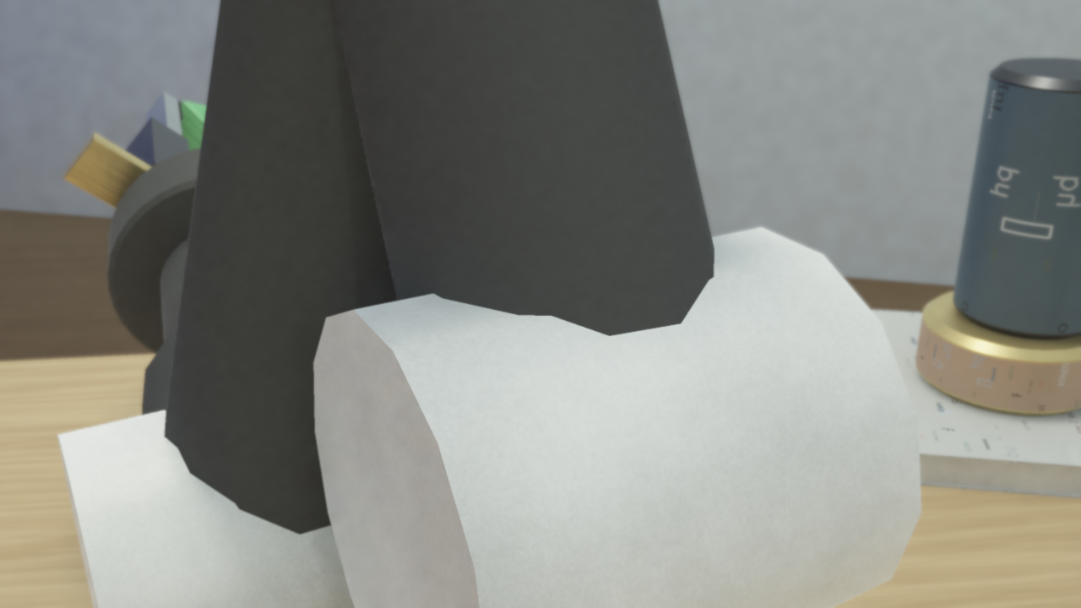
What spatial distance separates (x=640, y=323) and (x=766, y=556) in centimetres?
4.5

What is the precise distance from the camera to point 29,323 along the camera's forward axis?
2.311 metres

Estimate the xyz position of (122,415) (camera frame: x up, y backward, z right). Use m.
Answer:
(-0.057, -0.534, -0.214)

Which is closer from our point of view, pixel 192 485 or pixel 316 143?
pixel 316 143

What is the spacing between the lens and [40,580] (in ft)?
1.348

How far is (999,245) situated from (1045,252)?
0.020 m

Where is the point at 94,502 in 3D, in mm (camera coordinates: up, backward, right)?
(-43, -228, -98)

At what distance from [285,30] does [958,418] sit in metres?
0.398

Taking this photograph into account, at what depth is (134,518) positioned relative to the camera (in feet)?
0.746

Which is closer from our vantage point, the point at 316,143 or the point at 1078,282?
the point at 316,143

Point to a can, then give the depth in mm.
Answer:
(996, 366), 487 mm

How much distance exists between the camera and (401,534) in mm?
179

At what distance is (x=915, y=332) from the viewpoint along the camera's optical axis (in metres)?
0.585

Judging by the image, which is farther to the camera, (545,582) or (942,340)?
(942,340)

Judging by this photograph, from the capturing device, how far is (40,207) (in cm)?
304.3

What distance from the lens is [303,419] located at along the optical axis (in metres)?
0.228

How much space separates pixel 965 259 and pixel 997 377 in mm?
59

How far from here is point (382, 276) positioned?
0.727 feet
